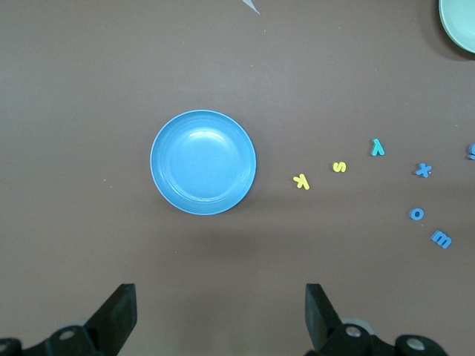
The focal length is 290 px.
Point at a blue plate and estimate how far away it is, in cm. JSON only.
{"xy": [202, 162], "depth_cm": 55.3}
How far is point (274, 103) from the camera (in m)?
0.542
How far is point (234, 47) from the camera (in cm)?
52.6
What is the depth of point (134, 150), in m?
0.558
